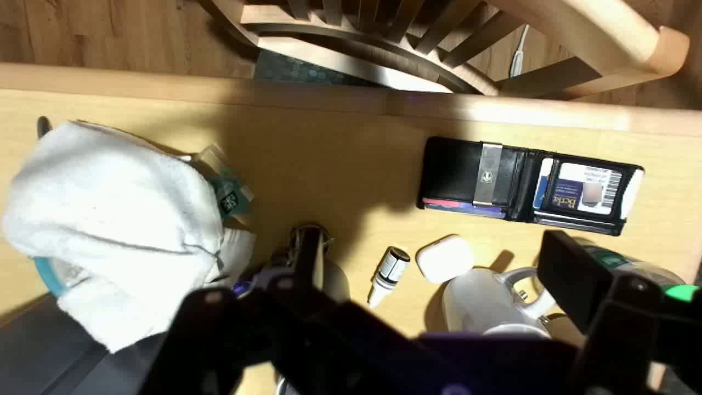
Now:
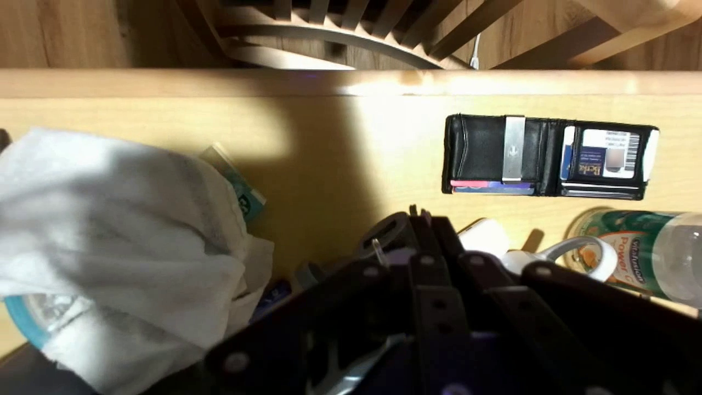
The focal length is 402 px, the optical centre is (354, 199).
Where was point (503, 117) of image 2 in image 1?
[480, 144]
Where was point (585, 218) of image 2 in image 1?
hidden
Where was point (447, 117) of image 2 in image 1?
[428, 138]
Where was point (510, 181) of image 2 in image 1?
[481, 204]
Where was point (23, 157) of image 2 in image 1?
[51, 148]
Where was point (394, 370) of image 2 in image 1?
on the gripper
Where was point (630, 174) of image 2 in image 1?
[608, 211]
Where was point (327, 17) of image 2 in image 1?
[344, 18]
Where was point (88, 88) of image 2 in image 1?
[112, 87]
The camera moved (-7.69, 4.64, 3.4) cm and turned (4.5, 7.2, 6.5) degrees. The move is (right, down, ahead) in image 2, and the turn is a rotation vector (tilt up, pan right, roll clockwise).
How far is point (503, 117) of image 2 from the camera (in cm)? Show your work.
Match in image 1: (480, 144)
Lens distortion: small
With the camera's turn undone = (480, 144) rotated by (-4.5, -7.2, -6.5) degrees = (421, 166)
Shift in x = 421 − 503 = -82 px
Pixels from centre = 421 − 354 = 67 px
Depth = (focal length × move right − pixels from centre × move ahead) / shift = (402 × (-7.69) − 67 × 3.4) / (-82) = (-3091.38 − 227.8) / (-82) = -3319.18 / (-82) = 40.5 cm
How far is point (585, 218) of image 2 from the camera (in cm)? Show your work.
Match in image 1: hidden, so can't triangulate
Estimated depth ≈ 44.7 cm
